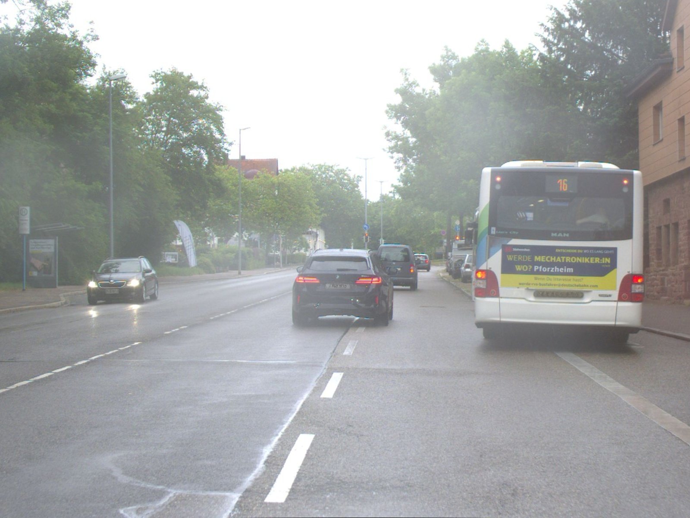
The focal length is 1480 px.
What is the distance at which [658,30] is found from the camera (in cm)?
4610

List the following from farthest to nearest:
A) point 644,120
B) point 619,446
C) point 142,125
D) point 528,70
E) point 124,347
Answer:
point 142,125
point 528,70
point 644,120
point 124,347
point 619,446

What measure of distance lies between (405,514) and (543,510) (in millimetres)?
805

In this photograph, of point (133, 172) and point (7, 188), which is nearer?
point (7, 188)

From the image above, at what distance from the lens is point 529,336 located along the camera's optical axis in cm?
2201

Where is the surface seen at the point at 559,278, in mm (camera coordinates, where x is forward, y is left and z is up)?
(21882, -3177, -280)

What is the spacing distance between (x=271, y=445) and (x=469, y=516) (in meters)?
3.03

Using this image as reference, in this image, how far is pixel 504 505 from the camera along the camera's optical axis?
8.86 m

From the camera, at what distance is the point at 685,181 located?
135ft

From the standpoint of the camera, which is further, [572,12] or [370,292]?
[572,12]

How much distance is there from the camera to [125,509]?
862 cm

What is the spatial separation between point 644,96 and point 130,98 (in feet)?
130

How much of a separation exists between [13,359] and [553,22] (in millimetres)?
31644

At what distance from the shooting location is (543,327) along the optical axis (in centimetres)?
2223

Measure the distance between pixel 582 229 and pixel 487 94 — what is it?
2953 cm

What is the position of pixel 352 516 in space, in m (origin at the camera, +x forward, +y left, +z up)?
(8.54, -0.04, -1.48)

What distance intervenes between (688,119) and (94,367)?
24987mm

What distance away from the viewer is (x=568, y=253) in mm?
21856

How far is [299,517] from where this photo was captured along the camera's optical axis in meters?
8.44

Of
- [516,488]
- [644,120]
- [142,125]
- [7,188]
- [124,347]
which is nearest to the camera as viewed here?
[516,488]

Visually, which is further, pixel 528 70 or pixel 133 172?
pixel 133 172

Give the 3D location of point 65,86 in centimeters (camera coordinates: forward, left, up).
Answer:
(6544, 1235, 759)

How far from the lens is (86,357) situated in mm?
20090
